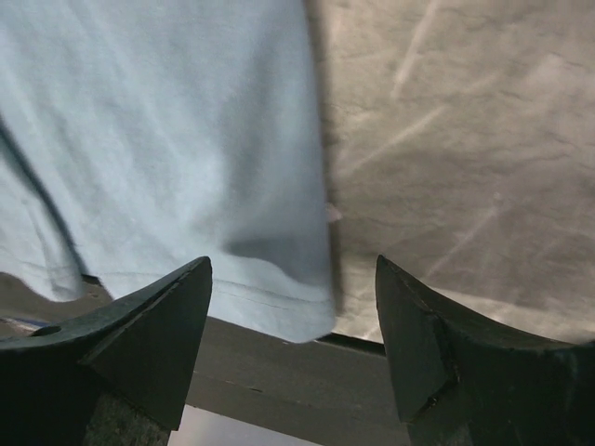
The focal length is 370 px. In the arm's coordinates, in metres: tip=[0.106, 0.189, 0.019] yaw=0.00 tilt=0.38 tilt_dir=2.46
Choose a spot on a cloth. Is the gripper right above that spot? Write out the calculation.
Cloth: at (160, 144)
Where the gripper would land: (296, 257)
Offset right in the image: about -0.056 m
Offset up in the image: about 0.043 m
Image right, in the arm's axes = (cos(yaw), sin(yaw)) = (cos(0.00), sin(0.00)) = (1.000, 0.000)
Image up, in the arm's axes = (-sin(yaw), cos(yaw)) = (0.000, 1.000)
Move = offset right * image right + offset up * image up = -0.056 * (1.000, 0.000) + 0.043 * (0.000, 1.000) = (-0.056, 0.043) m
Goal = tip + move = (0.106, 0.189) + (-0.056, 0.043) = (0.050, 0.232) m
Distance to move = sqrt((-0.056)^2 + 0.043^2) = 0.071 m
Lined up (within 0.02 m)? 0.071 >= 0.02, so no
